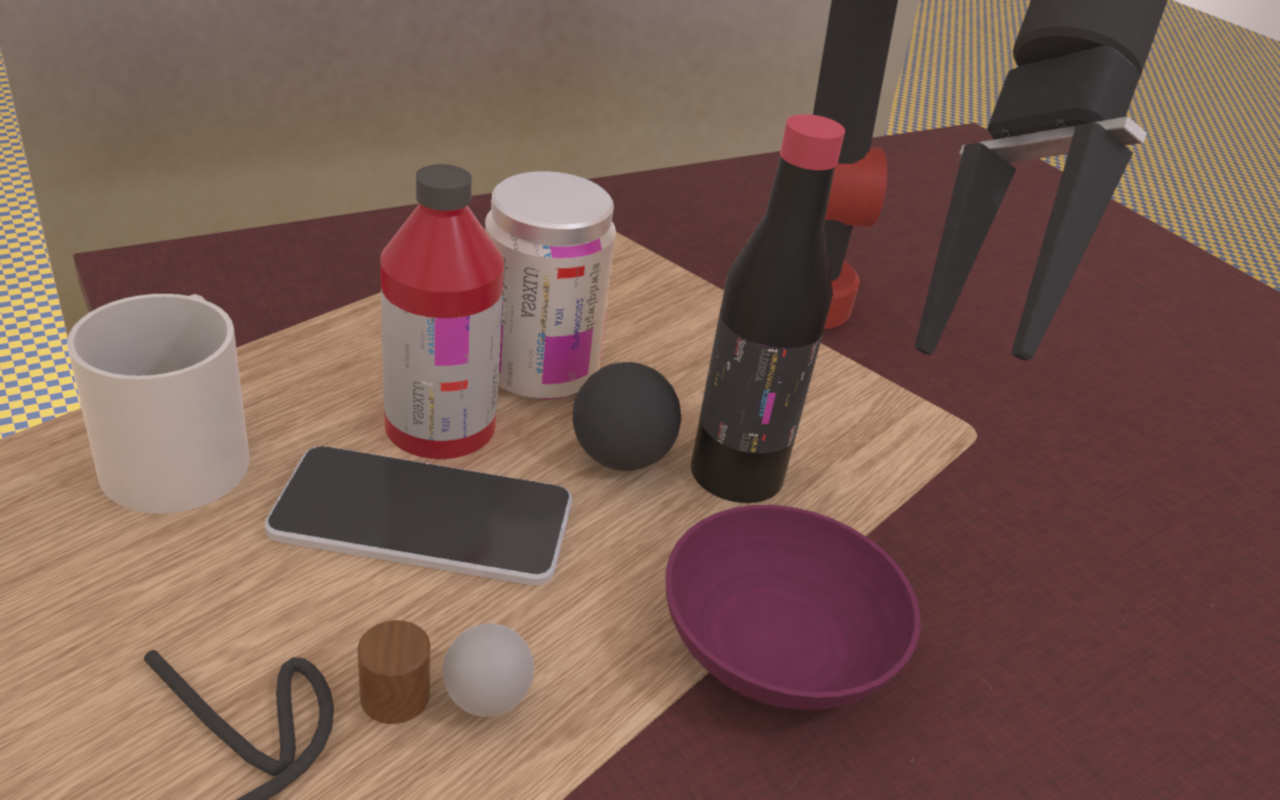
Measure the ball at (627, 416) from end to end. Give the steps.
True size ≈ 6.4 cm
Opposite edges: (627, 362), (627, 470)
Size in pixels = 470 − 362 = 108 px
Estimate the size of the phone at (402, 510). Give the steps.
True size ≈ 16.0 cm
Opposite edges: (282, 490), (562, 538)
Size in pixels = √((562 − 282)² + (538 − 490)²) = 284 px
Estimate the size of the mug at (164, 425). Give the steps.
True size ≈ 12.2 cm
Opposite edges: (143, 295), (179, 511)
Size in pixels = √((179 − 143)² + (511 − 295)²) = 219 px
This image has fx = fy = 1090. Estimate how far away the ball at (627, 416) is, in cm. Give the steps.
Depth = focal length × true size / size in pixels = 1090 × 6.4 / 108 = 64.6 cm
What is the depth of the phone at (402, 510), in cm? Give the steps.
Depth = focal length × true size / size in pixels = 1090 × 16.0 / 284 = 61.4 cm
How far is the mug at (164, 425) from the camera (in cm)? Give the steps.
Depth = focal length × true size / size in pixels = 1090 × 12.2 / 219 = 60.7 cm
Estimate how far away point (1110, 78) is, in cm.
51.0
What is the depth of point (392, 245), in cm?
60.5
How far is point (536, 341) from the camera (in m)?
0.688
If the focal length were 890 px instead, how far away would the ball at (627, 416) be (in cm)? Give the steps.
Depth = focal length × true size / size in pixels = 890 × 6.4 / 108 = 52.7 cm
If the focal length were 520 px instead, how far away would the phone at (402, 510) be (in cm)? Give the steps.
Depth = focal length × true size / size in pixels = 520 × 16.0 / 284 = 29.3 cm
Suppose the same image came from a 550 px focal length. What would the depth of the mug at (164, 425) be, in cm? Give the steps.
Depth = focal length × true size / size in pixels = 550 × 12.2 / 219 = 30.6 cm
